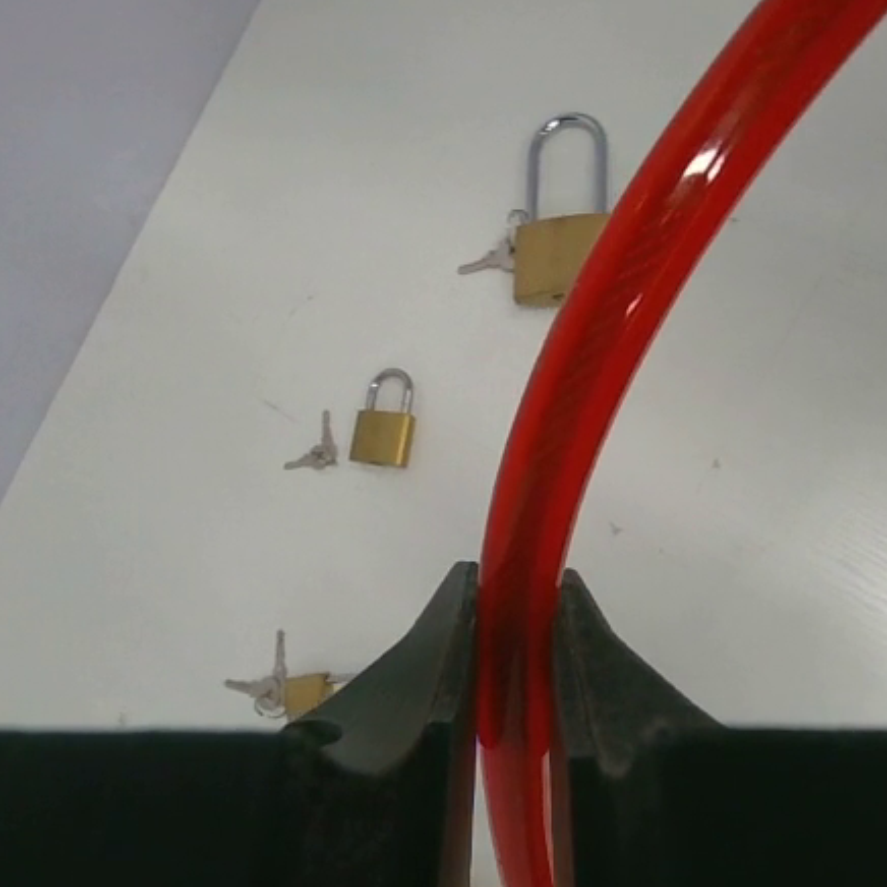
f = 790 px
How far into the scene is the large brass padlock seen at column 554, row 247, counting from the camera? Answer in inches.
16.8 in.

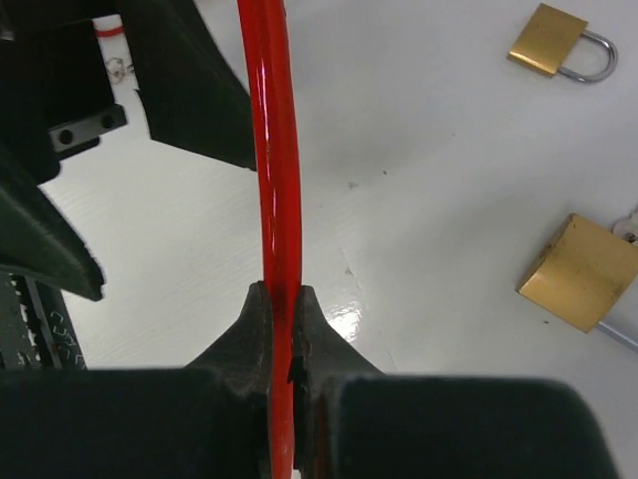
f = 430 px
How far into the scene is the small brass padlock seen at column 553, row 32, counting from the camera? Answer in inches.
10.4 in.

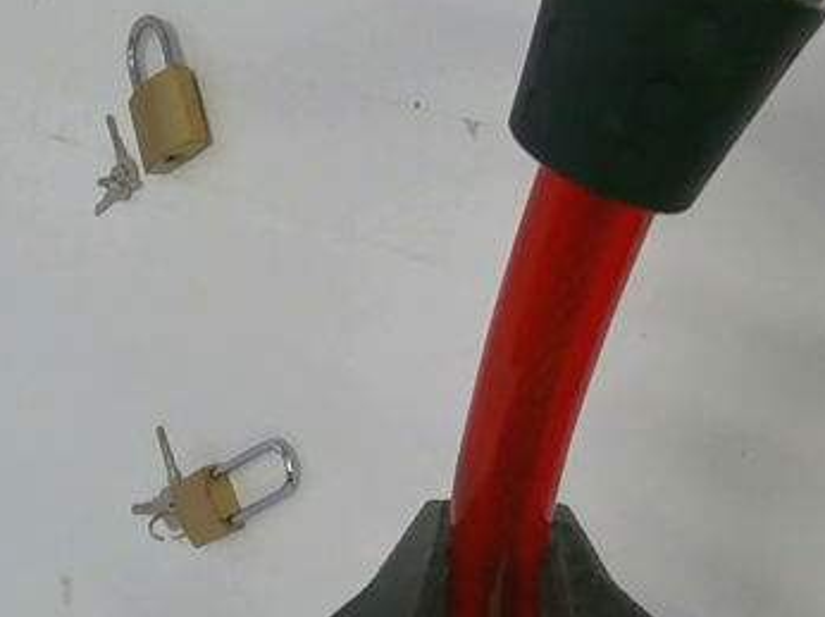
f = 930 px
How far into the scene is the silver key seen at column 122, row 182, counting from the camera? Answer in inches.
15.7 in.

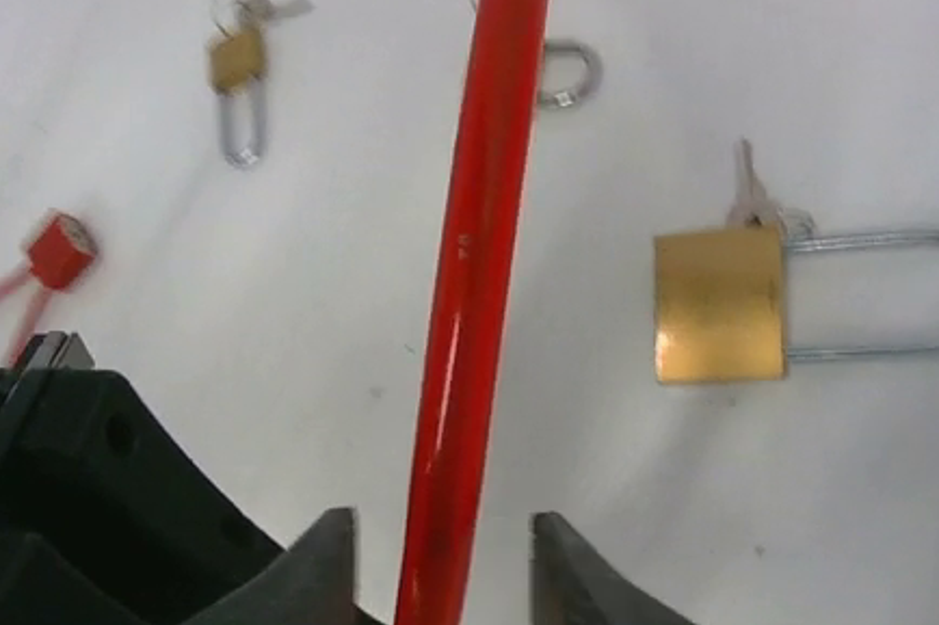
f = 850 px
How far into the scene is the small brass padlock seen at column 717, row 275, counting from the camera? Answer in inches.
12.1 in.

